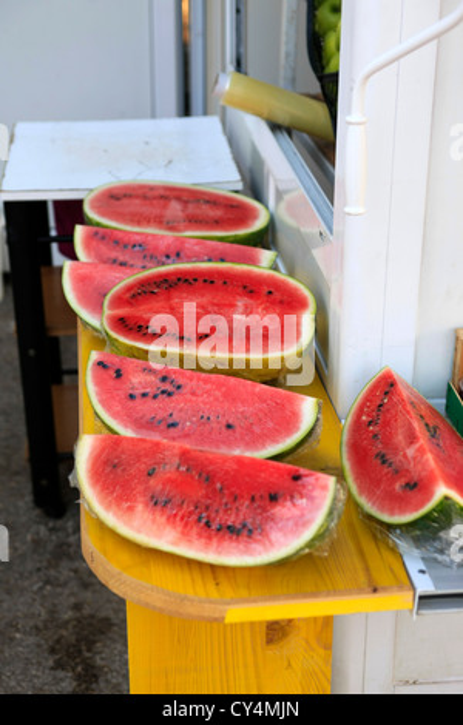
### Quick check: how far is the spot at pixel <227, 424> from the yellow wooden stand at <243, 603>? No need to be exact.
0.3 m

### How much distance separates the camera from the yellow wooden stand at <243, 603>? No need to be exact.
1.7 m

### Tell me which of the spot at pixel <241, 605> and the spot at pixel <227, 424> is more distant from the lens.
the spot at pixel <227, 424>

### what's the real distance the spot at pixel <147, 526> to the spot at pixel <290, 559>
No need to be exact.
0.2 m

